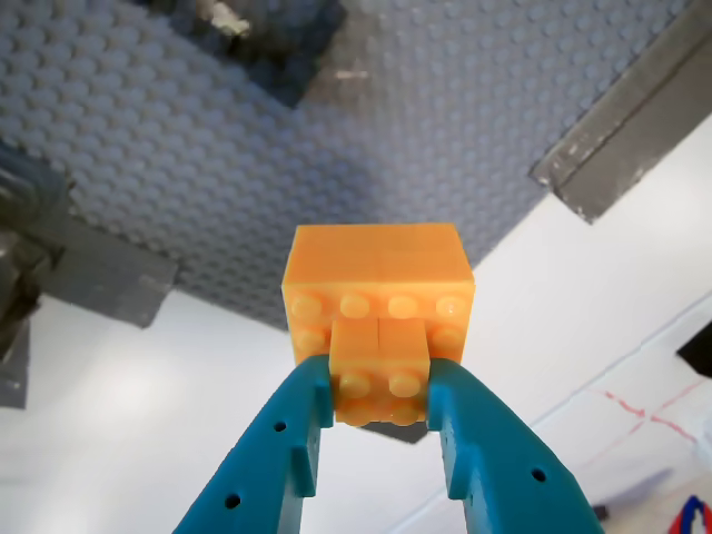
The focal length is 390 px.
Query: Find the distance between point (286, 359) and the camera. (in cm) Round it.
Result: 21
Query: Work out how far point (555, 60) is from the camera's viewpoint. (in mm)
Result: 138
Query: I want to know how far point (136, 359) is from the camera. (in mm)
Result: 199
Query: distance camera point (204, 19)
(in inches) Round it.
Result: 4
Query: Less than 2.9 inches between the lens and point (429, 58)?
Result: no
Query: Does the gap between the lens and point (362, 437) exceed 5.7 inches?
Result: yes
